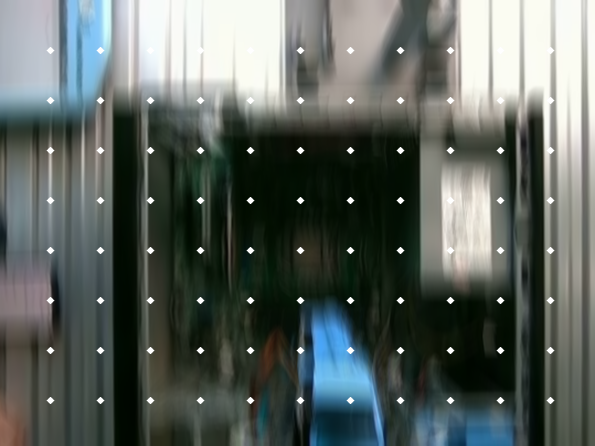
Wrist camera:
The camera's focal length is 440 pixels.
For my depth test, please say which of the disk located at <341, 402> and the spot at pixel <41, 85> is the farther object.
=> spot at pixel <41, 85>
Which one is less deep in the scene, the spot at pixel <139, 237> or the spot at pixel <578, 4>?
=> spot at pixel <139, 237>
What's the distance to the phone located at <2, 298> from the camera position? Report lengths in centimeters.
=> 51.5
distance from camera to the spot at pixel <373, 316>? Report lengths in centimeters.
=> 49.4
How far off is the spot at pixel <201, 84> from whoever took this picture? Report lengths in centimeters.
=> 53.9
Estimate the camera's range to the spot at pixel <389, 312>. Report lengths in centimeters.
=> 51.3
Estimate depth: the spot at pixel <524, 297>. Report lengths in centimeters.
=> 36.0
